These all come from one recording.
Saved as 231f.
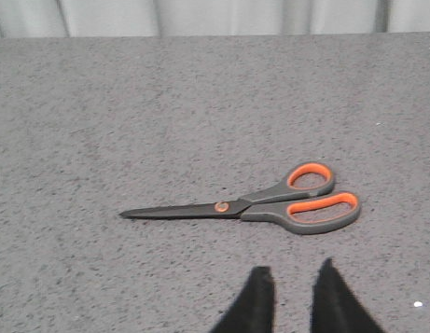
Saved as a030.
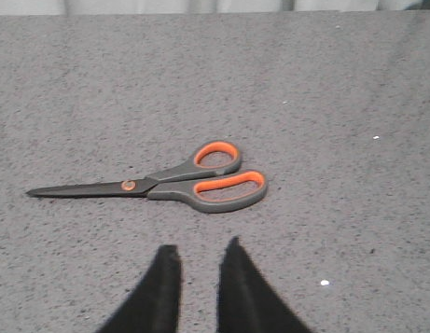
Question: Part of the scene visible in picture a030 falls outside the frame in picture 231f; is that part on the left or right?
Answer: right

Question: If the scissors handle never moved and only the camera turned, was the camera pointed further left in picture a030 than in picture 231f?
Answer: no

